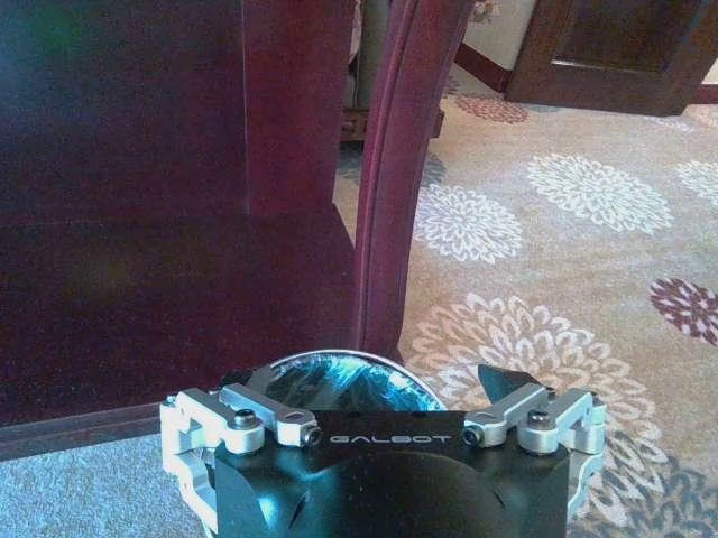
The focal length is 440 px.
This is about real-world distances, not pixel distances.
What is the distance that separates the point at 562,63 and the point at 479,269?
1.278 metres

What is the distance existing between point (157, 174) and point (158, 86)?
158mm

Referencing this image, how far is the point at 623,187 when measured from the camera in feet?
4.490

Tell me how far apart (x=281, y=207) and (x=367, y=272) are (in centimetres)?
40.6

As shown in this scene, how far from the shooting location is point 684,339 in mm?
892

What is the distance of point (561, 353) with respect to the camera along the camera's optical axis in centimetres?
82.3

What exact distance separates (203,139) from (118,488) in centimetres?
56.4

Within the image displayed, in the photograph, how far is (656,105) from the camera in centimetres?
191.4

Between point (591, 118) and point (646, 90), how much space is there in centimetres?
30.3

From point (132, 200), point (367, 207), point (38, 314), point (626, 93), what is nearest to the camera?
point (367, 207)

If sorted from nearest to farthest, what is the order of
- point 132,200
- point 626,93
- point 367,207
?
point 367,207
point 132,200
point 626,93

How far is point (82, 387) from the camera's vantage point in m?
0.585

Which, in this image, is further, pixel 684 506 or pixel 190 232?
pixel 190 232

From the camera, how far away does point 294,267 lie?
0.807 metres

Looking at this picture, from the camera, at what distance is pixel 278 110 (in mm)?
783

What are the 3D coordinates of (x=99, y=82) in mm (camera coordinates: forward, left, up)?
(681, 399, 297)

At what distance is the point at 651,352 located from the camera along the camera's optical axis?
0.854 m

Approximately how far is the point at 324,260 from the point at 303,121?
0.855 feet

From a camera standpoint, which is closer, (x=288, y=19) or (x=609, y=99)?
(x=288, y=19)

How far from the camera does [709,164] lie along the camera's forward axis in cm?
159.3

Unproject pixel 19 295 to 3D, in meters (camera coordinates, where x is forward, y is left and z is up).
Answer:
(0.678, 0.522, -0.038)

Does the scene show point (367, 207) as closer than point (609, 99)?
Yes

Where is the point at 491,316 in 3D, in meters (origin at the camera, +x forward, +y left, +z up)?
(0.874, -0.275, -0.091)
